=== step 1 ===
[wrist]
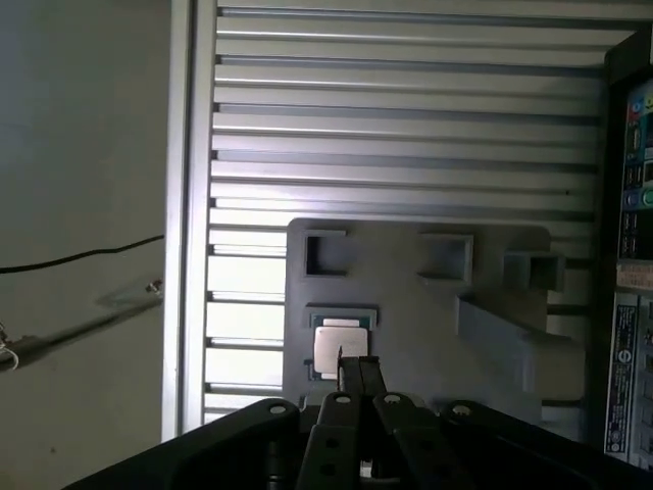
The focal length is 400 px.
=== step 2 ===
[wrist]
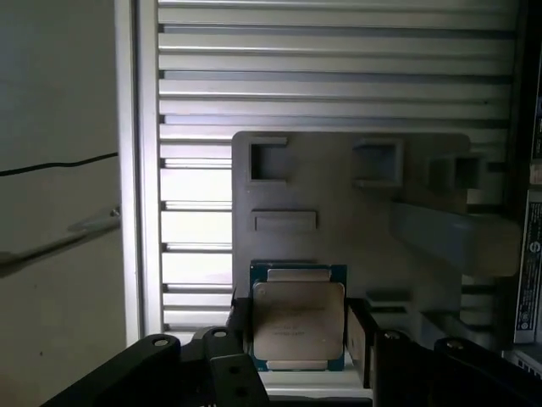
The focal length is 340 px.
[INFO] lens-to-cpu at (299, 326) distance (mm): 156
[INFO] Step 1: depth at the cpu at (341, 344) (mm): 320
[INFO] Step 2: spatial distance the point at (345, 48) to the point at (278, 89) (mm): 71
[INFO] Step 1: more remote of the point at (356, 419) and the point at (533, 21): point at (533, 21)
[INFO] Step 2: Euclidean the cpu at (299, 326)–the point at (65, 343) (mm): 1339
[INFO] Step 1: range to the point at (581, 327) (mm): 338
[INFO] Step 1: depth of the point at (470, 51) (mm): 331
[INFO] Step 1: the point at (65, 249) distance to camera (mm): 1162
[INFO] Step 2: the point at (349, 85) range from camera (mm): 302
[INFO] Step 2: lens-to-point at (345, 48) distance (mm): 299
